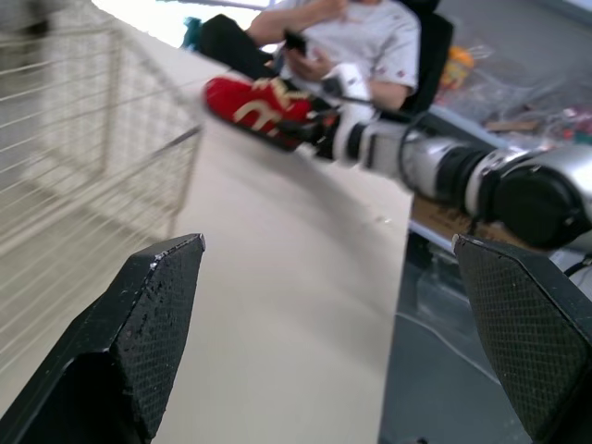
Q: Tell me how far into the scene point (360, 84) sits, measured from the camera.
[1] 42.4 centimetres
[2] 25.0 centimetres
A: [1] 42.4 centimetres
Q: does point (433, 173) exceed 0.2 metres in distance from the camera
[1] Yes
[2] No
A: [1] Yes
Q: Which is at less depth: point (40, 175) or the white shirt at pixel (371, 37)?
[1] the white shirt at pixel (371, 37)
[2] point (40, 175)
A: [2] point (40, 175)
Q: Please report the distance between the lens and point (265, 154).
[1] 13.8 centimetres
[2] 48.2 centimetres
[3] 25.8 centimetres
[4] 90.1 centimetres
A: [2] 48.2 centimetres
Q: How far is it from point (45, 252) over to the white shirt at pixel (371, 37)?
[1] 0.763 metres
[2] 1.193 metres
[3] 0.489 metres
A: [2] 1.193 metres
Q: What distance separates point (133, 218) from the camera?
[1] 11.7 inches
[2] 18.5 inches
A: [1] 11.7 inches
